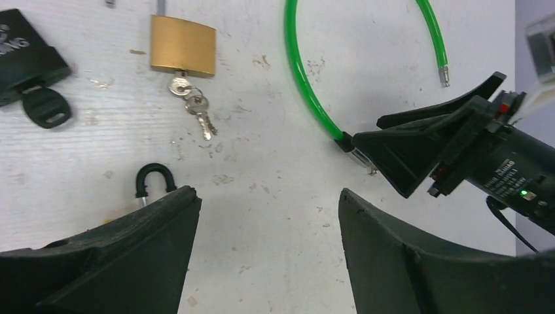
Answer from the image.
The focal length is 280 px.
Which sits further from the lens, the point at (277, 48) or the black-headed key at (46, 107)? Use a full sentence.
Answer:
Of the black-headed key at (46, 107) and the point at (277, 48), the more remote from the camera is the point at (277, 48).
Which sits further from the lens, the point at (372, 290) or the black shackle at (154, 167)? Use a full sentence.
Answer:
Of the black shackle at (154, 167) and the point at (372, 290), the more remote from the camera is the black shackle at (154, 167).
Which sits further from the lens, the point at (191, 199) or the brass padlock at (182, 46)? Use a full sentence.
Answer:
Of the brass padlock at (182, 46) and the point at (191, 199), the more remote from the camera is the brass padlock at (182, 46).
Which sits further from the lens, the point at (178, 39) or the point at (237, 29)? Use a full sentence.
Answer:
Of the point at (237, 29) and the point at (178, 39), the more remote from the camera is the point at (237, 29).
Which sits further from the lens, the point at (367, 163) or the point at (13, 197)? Use a full sentence.
Answer:
Of the point at (13, 197) and the point at (367, 163), the more remote from the camera is the point at (367, 163).
